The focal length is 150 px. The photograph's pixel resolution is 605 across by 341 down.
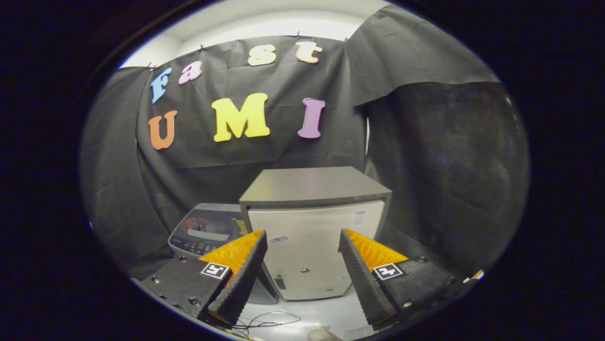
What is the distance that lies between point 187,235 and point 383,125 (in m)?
1.116

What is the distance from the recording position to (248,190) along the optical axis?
14.30 inches

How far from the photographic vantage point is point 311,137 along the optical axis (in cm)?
93.7

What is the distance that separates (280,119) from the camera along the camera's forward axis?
0.861 m

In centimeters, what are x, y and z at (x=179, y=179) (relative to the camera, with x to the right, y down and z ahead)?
(-92.8, 5.9, 81.8)

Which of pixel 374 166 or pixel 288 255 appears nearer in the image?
pixel 288 255

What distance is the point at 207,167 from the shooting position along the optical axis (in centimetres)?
85.0

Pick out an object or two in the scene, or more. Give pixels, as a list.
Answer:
- pale floor (331, 312)

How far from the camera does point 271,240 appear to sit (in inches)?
13.68

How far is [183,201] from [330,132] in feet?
4.071

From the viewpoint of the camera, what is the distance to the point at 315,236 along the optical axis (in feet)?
1.167

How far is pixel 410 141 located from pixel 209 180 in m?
1.183

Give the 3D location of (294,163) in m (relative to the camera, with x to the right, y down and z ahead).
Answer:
(-0.077, -0.062, 0.970)

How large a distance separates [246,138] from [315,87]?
22.69 inches

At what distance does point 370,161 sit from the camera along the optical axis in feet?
3.047

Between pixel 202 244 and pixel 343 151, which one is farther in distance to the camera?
pixel 343 151

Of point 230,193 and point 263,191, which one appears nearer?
point 263,191

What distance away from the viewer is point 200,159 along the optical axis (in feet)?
2.700
